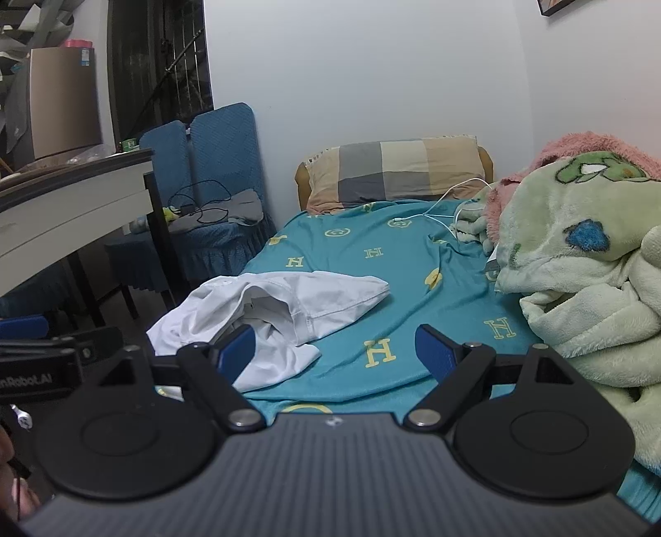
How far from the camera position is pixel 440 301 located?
49.7cm

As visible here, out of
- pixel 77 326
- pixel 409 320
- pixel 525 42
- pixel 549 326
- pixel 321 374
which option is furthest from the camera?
pixel 77 326

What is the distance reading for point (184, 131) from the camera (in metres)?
1.33

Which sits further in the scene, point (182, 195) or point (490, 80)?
point (182, 195)

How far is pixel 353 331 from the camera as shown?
1.472 ft

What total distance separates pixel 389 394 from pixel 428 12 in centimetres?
147.1

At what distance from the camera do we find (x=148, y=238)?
44.81 inches

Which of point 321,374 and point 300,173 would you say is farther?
point 300,173

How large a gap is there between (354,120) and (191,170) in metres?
0.84

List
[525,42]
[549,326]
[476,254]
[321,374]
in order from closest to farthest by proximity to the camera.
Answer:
[549,326] → [321,374] → [476,254] → [525,42]

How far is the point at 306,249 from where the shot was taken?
2.588 feet

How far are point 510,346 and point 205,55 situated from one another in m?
1.80

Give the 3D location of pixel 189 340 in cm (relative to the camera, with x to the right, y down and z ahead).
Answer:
(-18.9, 10.9, 35.3)

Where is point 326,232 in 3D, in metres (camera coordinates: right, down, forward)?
(-0.029, -0.066, 0.896)

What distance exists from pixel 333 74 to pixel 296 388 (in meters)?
1.30

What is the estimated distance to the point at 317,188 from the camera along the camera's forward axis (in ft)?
3.85

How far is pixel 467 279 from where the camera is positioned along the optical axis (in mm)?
572

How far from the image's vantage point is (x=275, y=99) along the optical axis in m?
1.30

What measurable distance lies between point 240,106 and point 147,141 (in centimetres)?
57.4

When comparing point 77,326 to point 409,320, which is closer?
point 409,320

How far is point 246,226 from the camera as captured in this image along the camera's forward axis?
1159 millimetres

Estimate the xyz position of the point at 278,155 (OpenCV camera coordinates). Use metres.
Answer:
(-0.274, -0.476, 1.399)

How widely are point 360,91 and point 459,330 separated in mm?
1156
